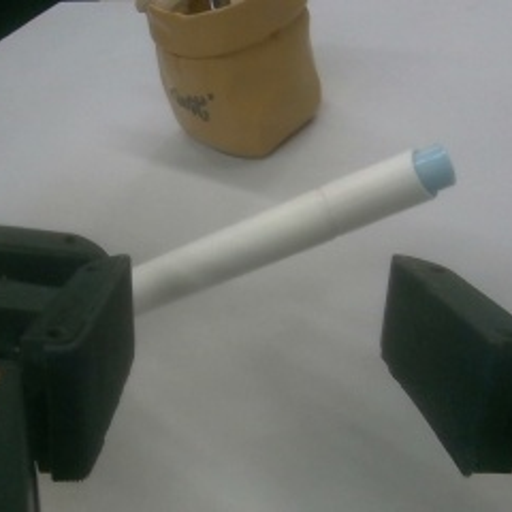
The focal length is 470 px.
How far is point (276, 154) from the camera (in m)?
0.24
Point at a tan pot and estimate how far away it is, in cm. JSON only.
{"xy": [240, 80], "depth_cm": 20.9}
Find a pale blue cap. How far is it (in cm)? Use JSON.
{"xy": [434, 169], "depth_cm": 10.1}
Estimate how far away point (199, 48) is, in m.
0.20
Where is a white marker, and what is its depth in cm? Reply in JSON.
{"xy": [393, 186], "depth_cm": 10.3}
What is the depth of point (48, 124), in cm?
34.1
